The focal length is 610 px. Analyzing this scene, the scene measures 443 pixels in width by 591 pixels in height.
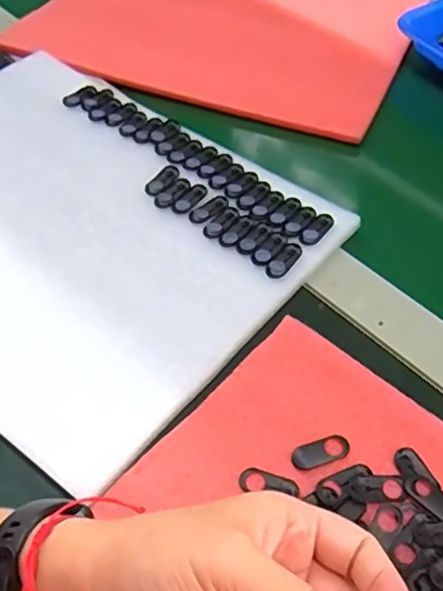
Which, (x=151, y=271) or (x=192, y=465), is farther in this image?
(x=151, y=271)

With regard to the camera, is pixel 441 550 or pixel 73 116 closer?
pixel 441 550

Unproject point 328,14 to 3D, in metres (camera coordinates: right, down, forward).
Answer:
(0.110, -0.283, 0.630)

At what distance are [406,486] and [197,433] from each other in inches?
4.62

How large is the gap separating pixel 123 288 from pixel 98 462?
0.12 metres

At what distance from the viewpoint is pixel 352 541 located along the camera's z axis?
0.773 feet

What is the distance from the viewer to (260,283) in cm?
39.5

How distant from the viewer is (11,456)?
344 millimetres

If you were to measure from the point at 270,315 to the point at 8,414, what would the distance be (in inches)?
6.42

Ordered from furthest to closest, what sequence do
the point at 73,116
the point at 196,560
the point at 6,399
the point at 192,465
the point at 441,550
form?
the point at 73,116 → the point at 6,399 → the point at 192,465 → the point at 441,550 → the point at 196,560

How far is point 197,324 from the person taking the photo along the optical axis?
1.244 feet

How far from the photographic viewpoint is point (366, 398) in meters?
0.34

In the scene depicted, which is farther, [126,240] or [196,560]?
[126,240]

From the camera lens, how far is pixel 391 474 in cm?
30.7

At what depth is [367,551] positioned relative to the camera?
0.23m

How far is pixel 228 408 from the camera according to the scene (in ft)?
1.13

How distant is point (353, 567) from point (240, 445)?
11.2cm

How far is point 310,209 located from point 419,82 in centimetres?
25.0

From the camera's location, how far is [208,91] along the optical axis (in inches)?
22.62

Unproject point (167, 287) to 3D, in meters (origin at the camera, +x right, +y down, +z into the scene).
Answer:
(-0.034, -0.004, 0.402)

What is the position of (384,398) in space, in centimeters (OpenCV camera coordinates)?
(9.4, 6.0, 33.9)

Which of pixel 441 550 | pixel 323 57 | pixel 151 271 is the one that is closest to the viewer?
pixel 441 550

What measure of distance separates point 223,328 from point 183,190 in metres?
0.13
